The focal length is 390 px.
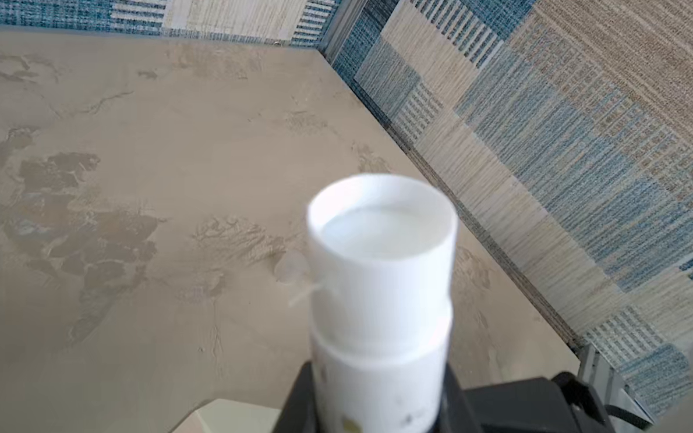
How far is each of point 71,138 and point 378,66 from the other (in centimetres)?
55.4

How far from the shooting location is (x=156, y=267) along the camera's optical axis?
37.0 cm

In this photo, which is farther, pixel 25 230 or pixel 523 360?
pixel 523 360

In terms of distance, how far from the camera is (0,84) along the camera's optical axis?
0.393 metres

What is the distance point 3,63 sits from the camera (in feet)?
1.336

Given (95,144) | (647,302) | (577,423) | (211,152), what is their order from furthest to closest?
(647,302), (211,152), (95,144), (577,423)

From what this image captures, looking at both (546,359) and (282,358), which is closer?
(282,358)

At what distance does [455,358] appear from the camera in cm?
48.5

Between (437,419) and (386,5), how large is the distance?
781 millimetres

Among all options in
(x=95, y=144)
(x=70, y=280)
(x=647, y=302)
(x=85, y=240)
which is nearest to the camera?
(x=70, y=280)

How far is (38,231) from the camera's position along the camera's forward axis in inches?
13.31

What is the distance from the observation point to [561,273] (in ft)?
2.144

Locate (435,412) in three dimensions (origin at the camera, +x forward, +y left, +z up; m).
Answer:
(0.078, -0.017, -0.034)

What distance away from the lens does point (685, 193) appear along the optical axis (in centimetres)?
50.8

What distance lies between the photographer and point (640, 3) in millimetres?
474

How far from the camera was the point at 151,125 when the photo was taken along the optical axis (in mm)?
456

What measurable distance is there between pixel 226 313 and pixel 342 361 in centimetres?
33.5

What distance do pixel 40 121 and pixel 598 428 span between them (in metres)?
0.482

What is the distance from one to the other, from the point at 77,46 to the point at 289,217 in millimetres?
313

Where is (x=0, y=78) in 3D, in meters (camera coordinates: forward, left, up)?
(0.397, 0.336, 0.129)

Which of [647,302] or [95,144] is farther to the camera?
[647,302]

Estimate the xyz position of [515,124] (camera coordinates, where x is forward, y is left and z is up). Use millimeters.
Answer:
(633, -289, 149)

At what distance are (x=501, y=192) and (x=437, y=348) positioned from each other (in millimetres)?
675
